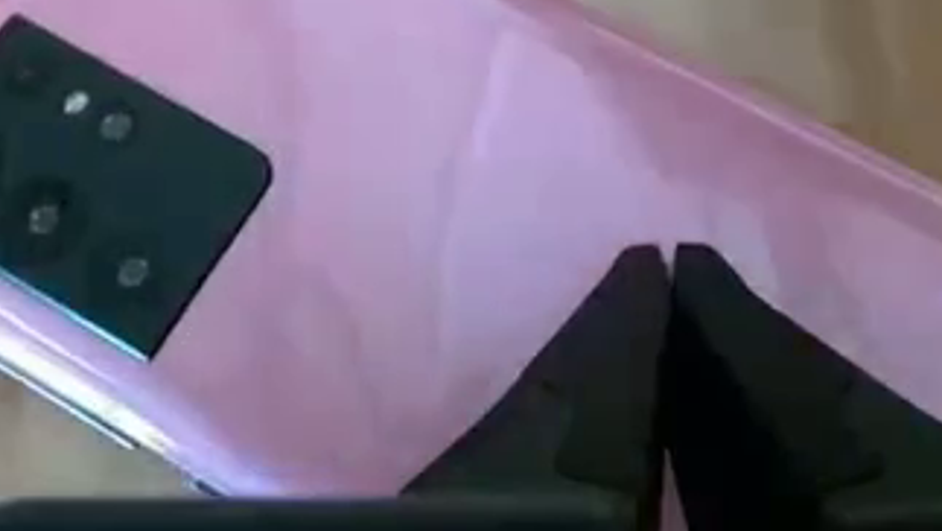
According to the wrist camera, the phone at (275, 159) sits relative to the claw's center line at 1.3 cm up.
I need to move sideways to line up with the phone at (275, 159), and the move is 4.6 cm to the left.
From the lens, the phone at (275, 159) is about 11.4 cm away.
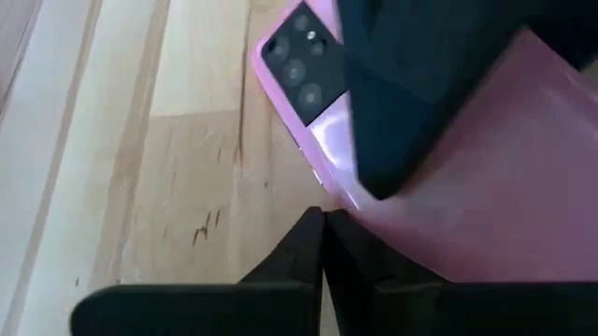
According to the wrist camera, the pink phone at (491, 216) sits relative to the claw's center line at 0.9 cm up.
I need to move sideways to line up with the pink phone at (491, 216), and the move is 5.0 cm to the right.
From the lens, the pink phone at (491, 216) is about 9.2 cm away.
